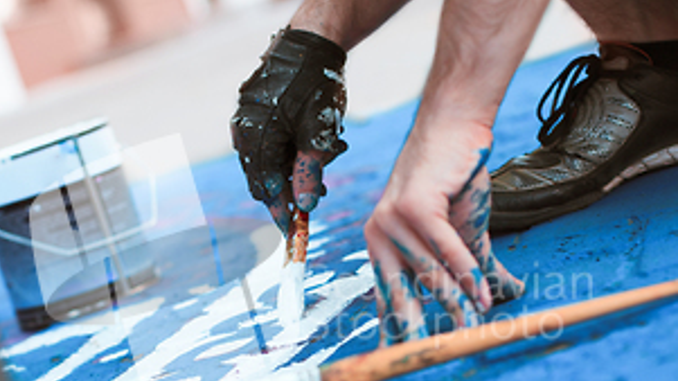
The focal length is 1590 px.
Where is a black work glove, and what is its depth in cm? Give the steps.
Position in the image: (291, 122)
Endpoints: (280, 228), (305, 30)
Size in pixels = sqrt((305 - 280)^2 + (228 - 30)^2) = 200 px
Real size: about 16.1 cm
Depth = focal length * real size / size in pixels = 1590 * 16.1 / 200 = 128.0 cm
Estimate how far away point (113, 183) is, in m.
1.547
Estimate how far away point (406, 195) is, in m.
1.069
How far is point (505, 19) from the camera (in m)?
1.103
